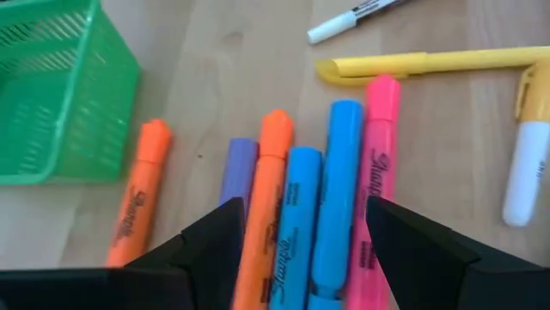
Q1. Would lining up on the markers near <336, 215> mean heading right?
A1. yes

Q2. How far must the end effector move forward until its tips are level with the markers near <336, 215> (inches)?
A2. 0.7in

